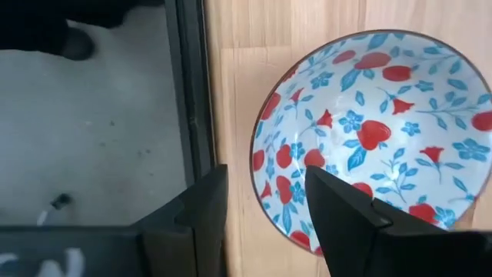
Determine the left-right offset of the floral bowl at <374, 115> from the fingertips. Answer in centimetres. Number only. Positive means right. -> 7.1
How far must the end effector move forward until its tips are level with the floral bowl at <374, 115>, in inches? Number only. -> 2.2
